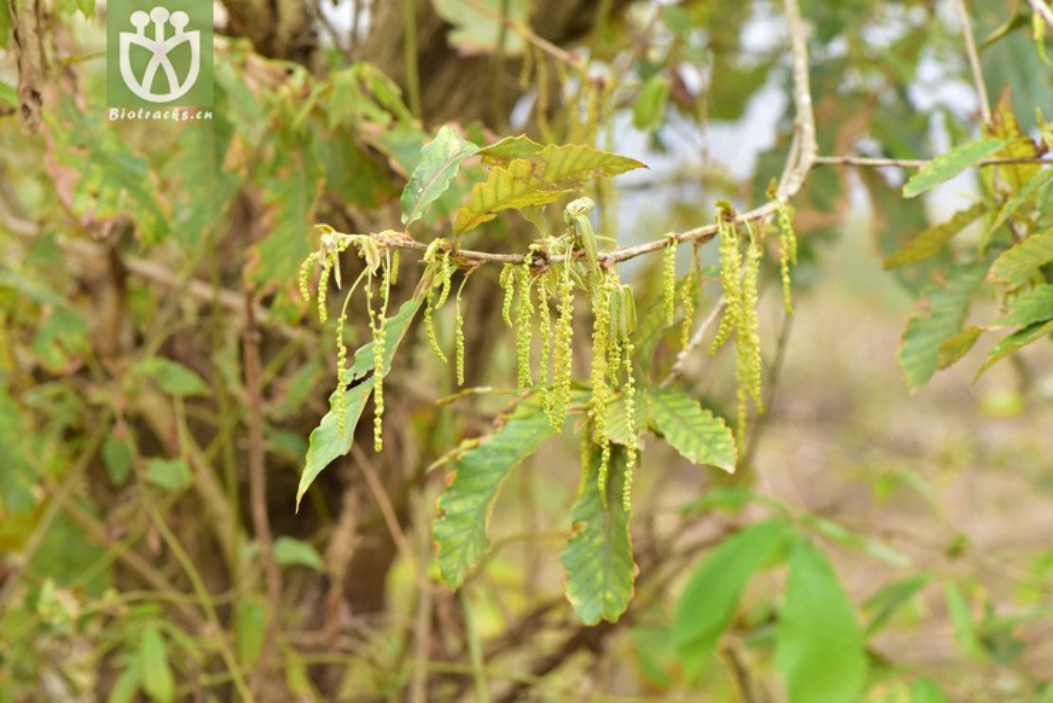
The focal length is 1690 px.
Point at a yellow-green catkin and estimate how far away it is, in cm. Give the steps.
Position in the image: (601, 374)
Endpoints: (604, 503), (606, 272)
Apparent size = √((606 − 604)² + (503 − 272)²) = 231 px
True size ≈ 8.4 cm
Depth = focal length × true size / apparent size = 1690 × 8.4 / 231 = 61.5 cm
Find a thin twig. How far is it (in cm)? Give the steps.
Position in the image: (261, 488)
Endpoints: (249, 289), (258, 690)
Apparent size = √((258 − 249)² + (690 − 289)²) = 401 px
True size ≈ 21.5 cm
Depth = focal length × true size / apparent size = 1690 × 21.5 / 401 = 90.6 cm
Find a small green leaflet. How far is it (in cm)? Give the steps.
Position in the image: (353, 400)
Endpoints: (296, 508), (413, 298)
Apparent size = √((413 − 296)² + (508 − 298)²) = 240 px
True size ≈ 8.8 cm
Depth = focal length × true size / apparent size = 1690 × 8.8 / 240 = 62.0 cm
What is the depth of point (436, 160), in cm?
62.1
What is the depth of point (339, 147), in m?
0.823
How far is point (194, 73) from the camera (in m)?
0.832
